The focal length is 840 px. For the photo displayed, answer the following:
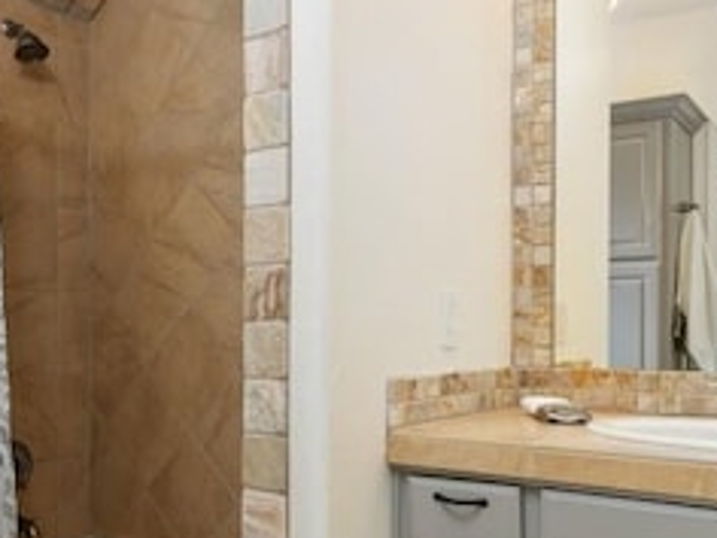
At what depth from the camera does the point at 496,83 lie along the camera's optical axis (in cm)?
215

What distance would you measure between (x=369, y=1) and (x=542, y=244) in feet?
2.76

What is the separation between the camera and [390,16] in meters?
1.69

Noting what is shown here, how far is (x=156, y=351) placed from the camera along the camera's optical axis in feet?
9.54

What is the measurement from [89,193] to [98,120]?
10.6 inches

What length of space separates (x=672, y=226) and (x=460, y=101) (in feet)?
2.00

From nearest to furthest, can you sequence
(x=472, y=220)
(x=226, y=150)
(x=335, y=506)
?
(x=335, y=506) → (x=472, y=220) → (x=226, y=150)

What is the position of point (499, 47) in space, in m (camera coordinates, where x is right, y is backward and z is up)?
(0.35, -2.17, 0.55)

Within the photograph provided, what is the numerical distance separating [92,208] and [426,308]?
1.75m

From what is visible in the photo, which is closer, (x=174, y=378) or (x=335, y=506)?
(x=335, y=506)

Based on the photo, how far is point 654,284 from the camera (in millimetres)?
2072

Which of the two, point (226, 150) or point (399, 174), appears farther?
point (226, 150)

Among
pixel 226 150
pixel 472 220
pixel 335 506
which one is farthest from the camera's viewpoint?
pixel 226 150

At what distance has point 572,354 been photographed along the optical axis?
6.97ft

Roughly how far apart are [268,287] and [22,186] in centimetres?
167

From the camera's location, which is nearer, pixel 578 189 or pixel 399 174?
pixel 399 174

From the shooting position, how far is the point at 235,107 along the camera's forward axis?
9.10ft

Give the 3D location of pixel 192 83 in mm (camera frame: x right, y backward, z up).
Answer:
(-569, -2868, 619)

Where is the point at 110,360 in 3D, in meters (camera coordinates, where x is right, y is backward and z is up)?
(-0.92, -3.02, -0.34)

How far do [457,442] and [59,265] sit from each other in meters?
1.92

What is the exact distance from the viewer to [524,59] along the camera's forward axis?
222 cm

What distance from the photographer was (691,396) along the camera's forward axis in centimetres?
197

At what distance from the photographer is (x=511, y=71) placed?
2.22 meters
